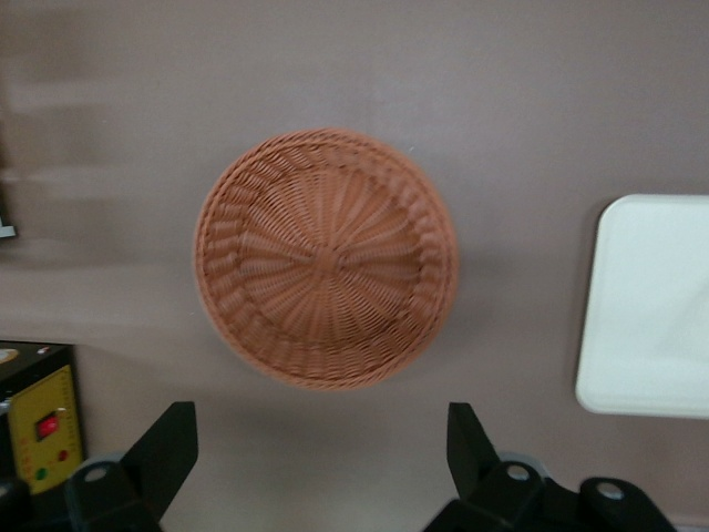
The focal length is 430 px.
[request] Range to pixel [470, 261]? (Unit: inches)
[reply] It's 20.0 in away.
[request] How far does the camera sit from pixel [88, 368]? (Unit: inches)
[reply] Estimated at 22.8 in.
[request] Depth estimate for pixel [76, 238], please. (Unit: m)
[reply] Maybe 0.541 m.
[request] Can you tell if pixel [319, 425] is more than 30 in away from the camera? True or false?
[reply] False.
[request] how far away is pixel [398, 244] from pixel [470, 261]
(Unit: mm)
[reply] Roughly 88 mm.
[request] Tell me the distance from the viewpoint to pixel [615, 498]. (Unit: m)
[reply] Around 0.092 m.
